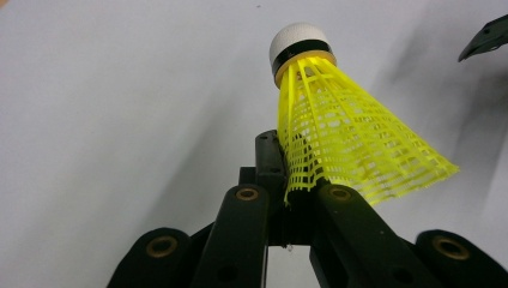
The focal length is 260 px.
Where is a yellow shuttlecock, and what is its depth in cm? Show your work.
Position in the image: (350, 145)
Edges: (289, 180), (372, 97)
Size in pixels = √((372 - 289)² + (180 - 97)²) = 117 px
Actual size ≈ 4.0 cm
Distance from the camera = focal length · actual size / size in pixels = 260 · 4.0 / 117 = 8.9 cm
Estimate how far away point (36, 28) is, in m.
0.222
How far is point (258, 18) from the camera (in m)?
0.245
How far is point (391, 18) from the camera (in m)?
0.258
